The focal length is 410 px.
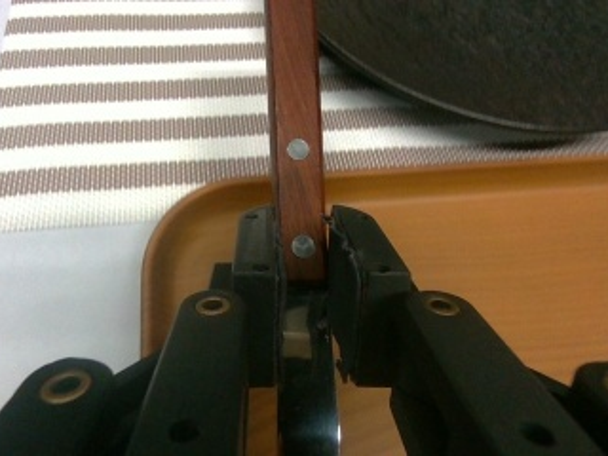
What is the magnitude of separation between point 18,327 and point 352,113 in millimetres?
152

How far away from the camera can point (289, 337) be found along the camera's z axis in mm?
87

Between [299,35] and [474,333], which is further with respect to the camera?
[299,35]

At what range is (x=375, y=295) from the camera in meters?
0.077

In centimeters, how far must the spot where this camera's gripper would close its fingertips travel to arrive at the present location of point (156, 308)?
4.7

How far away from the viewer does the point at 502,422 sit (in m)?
0.051

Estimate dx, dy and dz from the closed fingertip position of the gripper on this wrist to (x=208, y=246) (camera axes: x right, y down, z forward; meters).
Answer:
(-0.032, -0.001, 0.027)

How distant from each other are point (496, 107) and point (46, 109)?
184 millimetres

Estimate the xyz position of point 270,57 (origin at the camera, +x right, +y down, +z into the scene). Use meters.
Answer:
(-0.009, -0.043, 0.104)

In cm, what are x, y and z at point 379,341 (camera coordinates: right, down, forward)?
(1.4, 2.1, 7.9)

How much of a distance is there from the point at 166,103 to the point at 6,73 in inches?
2.89

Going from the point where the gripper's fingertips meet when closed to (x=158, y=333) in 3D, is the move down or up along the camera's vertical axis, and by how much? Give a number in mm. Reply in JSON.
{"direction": "down", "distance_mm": 24}

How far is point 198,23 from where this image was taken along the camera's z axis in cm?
19.8

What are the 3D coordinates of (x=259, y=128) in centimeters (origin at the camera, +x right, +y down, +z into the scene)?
(-1.9, -4.2, 17.3)

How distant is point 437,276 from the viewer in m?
0.150

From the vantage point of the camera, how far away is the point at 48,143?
15.6cm

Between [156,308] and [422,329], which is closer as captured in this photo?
[422,329]

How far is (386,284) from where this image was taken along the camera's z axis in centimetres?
7.7

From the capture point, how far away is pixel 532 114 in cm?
17.1

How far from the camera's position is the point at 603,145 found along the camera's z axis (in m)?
0.192

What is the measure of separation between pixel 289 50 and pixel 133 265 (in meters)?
0.087

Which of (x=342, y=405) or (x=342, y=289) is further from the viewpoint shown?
(x=342, y=405)

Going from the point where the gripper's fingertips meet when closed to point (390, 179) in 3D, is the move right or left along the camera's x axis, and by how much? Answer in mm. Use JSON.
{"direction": "right", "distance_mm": 33}

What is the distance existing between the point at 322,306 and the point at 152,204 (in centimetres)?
8.8

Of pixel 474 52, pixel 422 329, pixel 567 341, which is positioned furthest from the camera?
pixel 474 52

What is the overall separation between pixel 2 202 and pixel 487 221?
18.2 centimetres

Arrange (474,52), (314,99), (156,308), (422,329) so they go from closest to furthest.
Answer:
1. (422,329)
2. (314,99)
3. (156,308)
4. (474,52)
